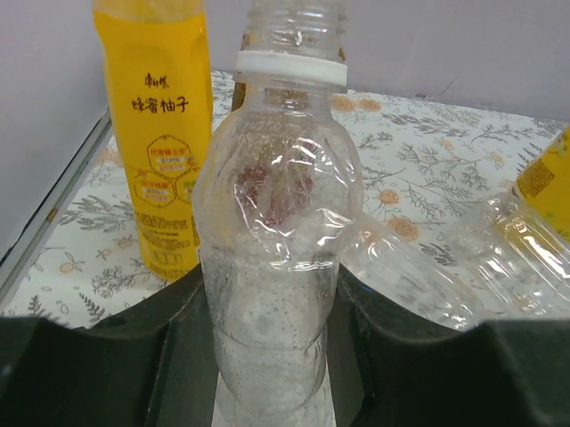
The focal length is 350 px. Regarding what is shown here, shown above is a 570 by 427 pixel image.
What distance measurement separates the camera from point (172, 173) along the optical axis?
6.75 inches

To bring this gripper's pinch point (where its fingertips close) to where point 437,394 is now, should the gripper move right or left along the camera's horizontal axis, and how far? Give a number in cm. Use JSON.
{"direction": "right", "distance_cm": 2.4}

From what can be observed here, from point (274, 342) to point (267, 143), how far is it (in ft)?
0.160

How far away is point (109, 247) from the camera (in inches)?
10.43

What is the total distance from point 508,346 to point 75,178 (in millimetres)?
414

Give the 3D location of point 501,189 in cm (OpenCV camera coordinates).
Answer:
(23.5, -2.8, 36.4)

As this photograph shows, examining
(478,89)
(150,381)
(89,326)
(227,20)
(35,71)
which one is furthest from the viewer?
(478,89)

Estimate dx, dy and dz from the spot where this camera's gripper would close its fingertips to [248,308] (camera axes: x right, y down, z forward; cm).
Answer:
(-0.6, 0.4, -6.5)

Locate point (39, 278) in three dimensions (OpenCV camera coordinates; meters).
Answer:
(-0.167, 0.044, 0.242)

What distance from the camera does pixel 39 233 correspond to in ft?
1.052

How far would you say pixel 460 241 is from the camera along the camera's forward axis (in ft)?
1.005

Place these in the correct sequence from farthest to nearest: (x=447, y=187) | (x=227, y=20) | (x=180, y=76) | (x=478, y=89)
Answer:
1. (x=478, y=89)
2. (x=227, y=20)
3. (x=447, y=187)
4. (x=180, y=76)

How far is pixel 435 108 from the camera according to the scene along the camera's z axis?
45.8 cm

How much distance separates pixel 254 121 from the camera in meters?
0.080

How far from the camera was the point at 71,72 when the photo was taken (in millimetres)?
357

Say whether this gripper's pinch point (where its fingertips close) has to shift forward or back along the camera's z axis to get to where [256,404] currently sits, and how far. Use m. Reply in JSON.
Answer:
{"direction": "back", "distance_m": 0.052}

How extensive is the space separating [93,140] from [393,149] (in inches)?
13.62

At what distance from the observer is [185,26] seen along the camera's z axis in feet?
0.446

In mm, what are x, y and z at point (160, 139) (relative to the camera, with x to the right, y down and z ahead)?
(-53, -35, 159)

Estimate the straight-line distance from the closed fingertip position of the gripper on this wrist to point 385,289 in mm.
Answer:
148

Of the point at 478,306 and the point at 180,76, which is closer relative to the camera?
the point at 180,76

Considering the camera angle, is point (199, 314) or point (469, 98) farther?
point (469, 98)

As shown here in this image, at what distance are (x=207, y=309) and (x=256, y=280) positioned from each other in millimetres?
32

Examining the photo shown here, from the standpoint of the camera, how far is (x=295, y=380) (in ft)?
0.304

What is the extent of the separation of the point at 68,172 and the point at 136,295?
207mm

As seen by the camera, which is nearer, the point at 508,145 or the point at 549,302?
the point at 549,302

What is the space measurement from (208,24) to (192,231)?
1.072 feet
